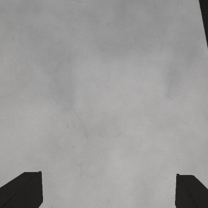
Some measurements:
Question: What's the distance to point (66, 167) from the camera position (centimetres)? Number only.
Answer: 17.8

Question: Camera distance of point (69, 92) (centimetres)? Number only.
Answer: 18.3

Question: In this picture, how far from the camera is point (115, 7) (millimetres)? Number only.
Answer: 193

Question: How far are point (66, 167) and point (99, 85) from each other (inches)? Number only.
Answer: 2.9

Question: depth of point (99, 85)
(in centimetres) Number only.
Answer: 18.6

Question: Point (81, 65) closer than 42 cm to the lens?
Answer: Yes

